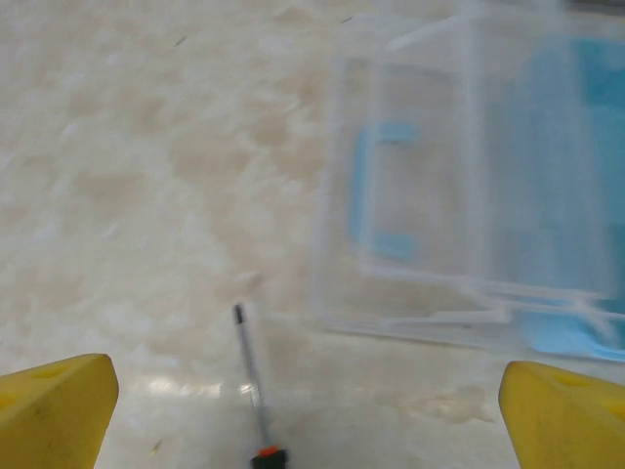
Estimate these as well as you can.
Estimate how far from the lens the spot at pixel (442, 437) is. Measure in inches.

Approx. 10.9 in.

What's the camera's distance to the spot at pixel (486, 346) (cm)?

Approx. 30.1 cm.

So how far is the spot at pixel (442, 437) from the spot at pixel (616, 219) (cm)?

Approx. 25.7 cm.

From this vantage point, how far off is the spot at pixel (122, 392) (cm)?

Approx. 27.0 cm.

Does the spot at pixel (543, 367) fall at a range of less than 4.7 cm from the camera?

Nope.

